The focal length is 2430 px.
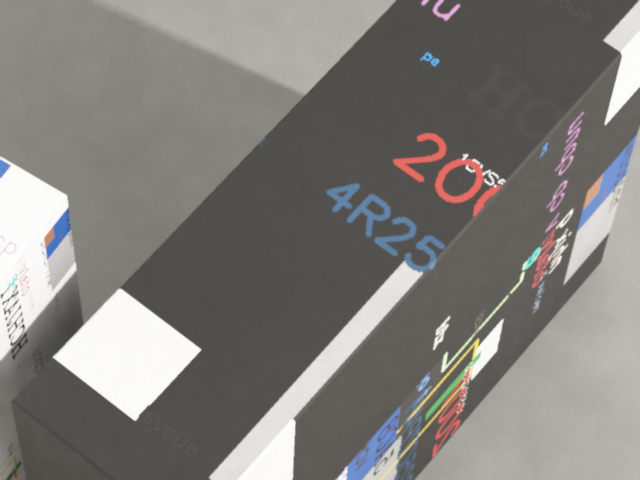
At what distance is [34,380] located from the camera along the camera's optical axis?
0.627 meters

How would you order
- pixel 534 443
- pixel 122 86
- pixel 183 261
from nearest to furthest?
pixel 183 261, pixel 534 443, pixel 122 86

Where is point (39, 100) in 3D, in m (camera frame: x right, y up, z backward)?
(-0.099, 0.049, -0.860)

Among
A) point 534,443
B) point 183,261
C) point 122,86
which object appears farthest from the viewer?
point 122,86

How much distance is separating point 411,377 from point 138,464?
11.4 cm

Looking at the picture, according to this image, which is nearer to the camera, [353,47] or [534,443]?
[353,47]

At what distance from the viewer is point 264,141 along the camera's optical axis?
662 mm

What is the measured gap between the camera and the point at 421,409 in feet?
2.428

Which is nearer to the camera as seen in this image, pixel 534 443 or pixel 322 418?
pixel 322 418

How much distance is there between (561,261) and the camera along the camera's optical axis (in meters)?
0.780

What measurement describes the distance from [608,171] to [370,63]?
0.376ft

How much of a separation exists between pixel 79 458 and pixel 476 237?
127mm

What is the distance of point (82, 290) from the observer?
2.708ft

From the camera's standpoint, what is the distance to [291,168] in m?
0.659

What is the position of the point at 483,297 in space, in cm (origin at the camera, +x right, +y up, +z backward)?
(4.8, -1.7, -71.8)

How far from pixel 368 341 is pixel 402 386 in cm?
6.6

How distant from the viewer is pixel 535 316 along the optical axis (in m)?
0.798

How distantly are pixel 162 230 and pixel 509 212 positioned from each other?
190mm

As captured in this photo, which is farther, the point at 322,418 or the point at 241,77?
the point at 241,77

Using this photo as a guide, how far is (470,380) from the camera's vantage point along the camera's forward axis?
30.47 inches

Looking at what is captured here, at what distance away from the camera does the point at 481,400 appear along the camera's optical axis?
808mm

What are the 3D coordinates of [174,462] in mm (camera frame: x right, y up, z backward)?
(-37, -57, -618)

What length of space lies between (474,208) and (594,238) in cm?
15.5
